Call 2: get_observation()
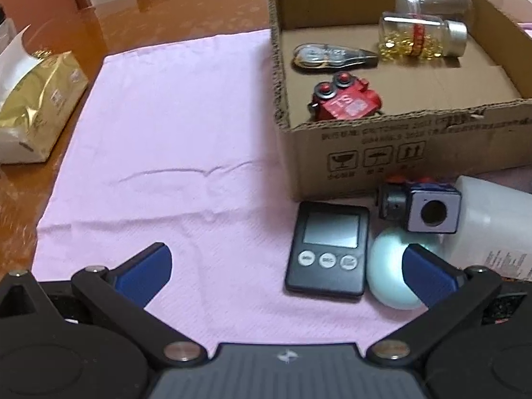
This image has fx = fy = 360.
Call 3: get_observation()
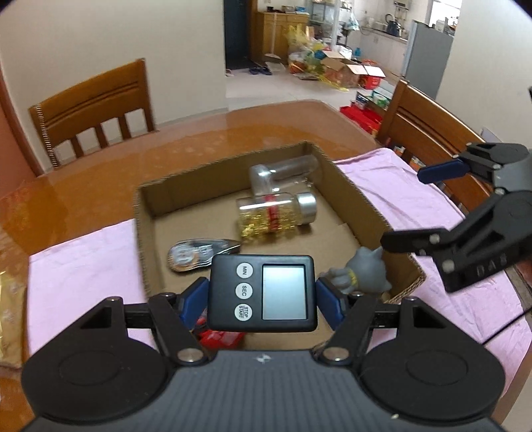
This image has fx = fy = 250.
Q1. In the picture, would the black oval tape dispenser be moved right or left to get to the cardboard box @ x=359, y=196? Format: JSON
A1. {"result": "right"}

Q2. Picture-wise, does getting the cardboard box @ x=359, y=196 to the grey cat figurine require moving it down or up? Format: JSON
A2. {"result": "down"}

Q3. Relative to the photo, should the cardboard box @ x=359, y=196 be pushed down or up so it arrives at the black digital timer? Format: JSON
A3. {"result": "down"}

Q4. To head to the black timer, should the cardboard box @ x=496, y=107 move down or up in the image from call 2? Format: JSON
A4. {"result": "down"}

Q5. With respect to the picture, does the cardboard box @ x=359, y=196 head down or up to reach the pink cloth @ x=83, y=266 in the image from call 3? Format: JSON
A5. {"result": "down"}

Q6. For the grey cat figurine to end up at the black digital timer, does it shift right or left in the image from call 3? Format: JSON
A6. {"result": "left"}

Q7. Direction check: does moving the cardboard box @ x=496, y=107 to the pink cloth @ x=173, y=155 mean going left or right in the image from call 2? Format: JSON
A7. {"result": "left"}

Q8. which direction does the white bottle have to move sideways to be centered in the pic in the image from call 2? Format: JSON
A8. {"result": "left"}

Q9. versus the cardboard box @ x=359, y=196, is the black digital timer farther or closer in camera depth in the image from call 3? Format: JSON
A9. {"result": "closer"}

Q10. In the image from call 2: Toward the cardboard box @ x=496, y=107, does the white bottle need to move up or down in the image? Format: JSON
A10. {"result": "up"}

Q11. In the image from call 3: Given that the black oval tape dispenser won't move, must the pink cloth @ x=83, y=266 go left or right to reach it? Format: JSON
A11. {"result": "right"}

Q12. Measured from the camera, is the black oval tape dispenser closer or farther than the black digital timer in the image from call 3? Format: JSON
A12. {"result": "farther"}

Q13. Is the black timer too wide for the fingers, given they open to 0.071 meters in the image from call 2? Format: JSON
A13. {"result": false}

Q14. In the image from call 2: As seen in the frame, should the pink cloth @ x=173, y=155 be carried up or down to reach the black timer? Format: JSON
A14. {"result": "down"}

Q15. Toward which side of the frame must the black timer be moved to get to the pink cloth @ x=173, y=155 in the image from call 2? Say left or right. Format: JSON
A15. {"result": "left"}

